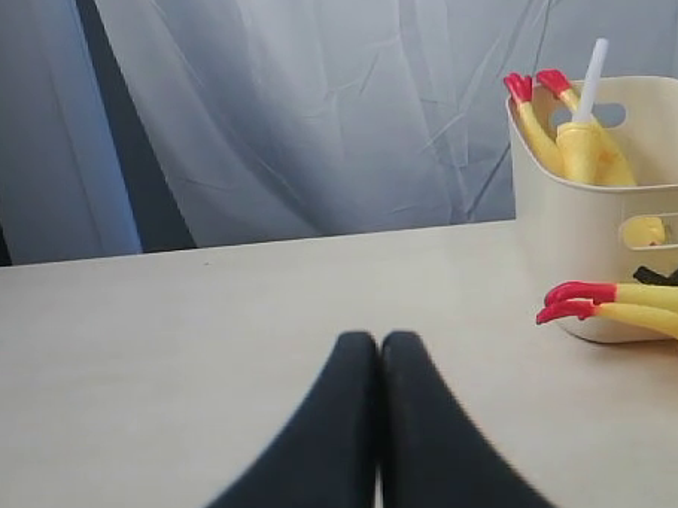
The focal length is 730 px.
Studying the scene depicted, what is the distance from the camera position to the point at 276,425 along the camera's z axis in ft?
1.810

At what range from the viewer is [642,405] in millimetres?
525

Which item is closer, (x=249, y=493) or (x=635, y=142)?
(x=249, y=493)

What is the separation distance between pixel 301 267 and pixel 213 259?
0.097 metres

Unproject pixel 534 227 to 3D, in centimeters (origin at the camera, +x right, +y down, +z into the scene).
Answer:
(16.7, -2.3, 62.3)

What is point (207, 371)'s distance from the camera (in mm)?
615

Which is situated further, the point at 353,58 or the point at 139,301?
the point at 353,58

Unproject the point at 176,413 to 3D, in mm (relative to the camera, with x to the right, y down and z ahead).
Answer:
(-122, 119, 575)

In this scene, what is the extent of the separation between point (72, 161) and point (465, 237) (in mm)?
656

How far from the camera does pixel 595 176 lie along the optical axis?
0.622 m

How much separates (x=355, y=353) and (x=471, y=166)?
832 millimetres

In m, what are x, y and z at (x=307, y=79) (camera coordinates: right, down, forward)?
(-0.038, -0.211, 0.878)

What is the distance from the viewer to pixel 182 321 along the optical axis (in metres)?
0.682

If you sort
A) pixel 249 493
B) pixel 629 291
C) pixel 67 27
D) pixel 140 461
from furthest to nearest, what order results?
pixel 67 27 → pixel 140 461 → pixel 629 291 → pixel 249 493

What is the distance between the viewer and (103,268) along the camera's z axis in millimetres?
780

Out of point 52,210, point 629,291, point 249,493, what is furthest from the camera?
point 52,210

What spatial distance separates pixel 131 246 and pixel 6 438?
64.0cm

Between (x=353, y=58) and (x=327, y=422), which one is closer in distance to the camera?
(x=327, y=422)

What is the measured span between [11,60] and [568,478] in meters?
0.910

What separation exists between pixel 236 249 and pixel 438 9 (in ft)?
1.144

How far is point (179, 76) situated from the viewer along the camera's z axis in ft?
3.079

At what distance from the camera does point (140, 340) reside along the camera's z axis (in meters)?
0.662

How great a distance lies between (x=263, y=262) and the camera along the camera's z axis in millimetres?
756
